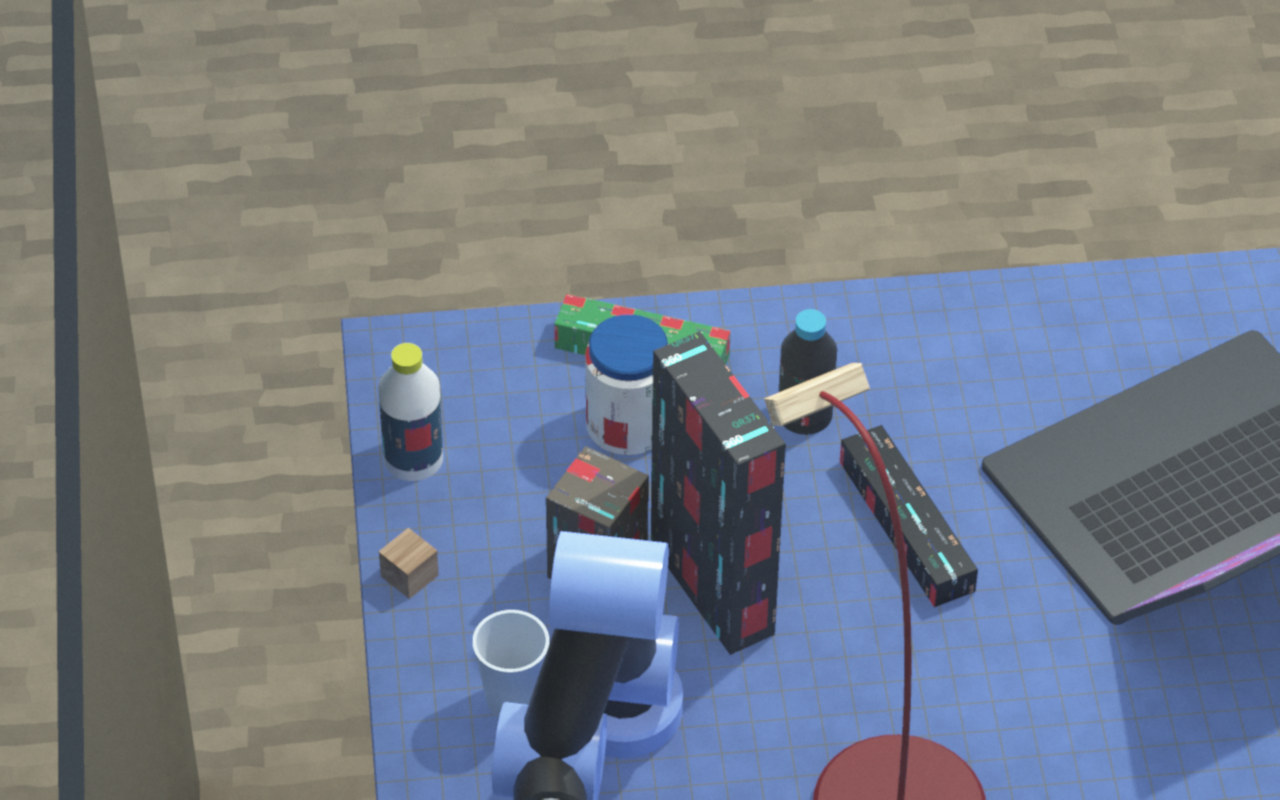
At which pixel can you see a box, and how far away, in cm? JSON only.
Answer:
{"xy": [918, 516], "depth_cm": 369.4}

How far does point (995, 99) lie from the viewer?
17.370 ft

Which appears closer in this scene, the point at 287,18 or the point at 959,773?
the point at 959,773

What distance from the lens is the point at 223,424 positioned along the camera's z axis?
193.04 inches

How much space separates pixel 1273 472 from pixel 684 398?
672 mm

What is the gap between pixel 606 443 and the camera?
3.778 m

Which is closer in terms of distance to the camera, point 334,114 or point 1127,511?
point 1127,511

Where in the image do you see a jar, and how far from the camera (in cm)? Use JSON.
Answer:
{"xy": [621, 383], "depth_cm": 370.3}

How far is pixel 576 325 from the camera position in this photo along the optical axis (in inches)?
151.49

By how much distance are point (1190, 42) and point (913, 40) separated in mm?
398

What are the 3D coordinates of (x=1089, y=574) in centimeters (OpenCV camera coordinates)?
(44.3, 17.2, 368.1)

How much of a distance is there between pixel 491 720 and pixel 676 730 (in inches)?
6.99

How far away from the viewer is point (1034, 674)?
11.871ft

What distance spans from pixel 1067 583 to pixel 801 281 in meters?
1.437

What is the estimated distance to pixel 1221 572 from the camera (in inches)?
137.06

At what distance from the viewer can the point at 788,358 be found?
147.12 inches

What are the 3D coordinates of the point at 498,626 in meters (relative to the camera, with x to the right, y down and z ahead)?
(-0.134, 0.215, 3.552)

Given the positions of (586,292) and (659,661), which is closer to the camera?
(659,661)

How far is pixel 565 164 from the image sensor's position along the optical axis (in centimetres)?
520.8
